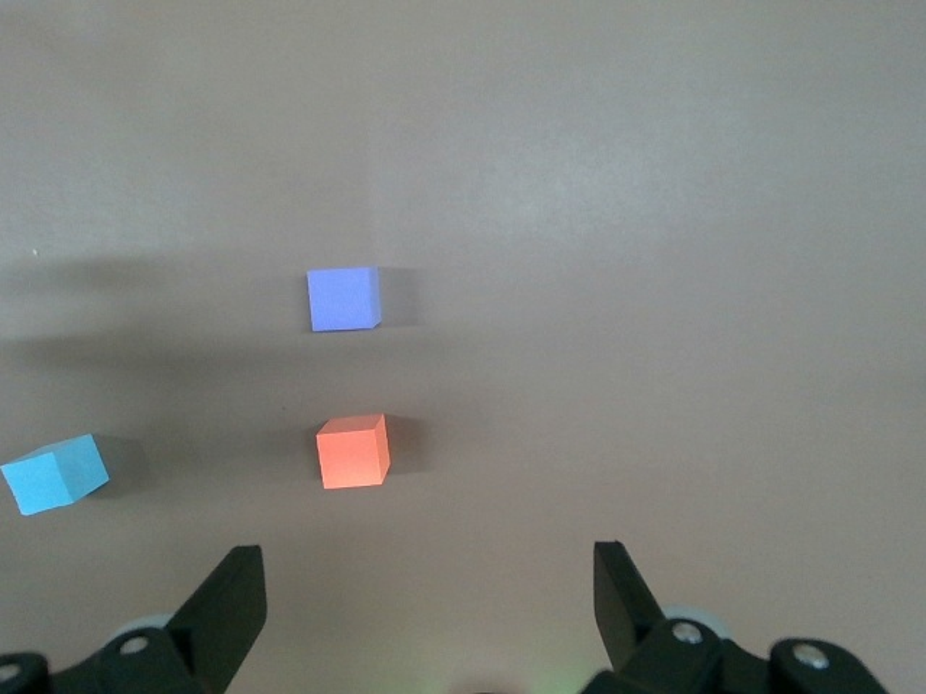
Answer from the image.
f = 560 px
The approach-axis offset between the TCP and the orange block is 16 inches.
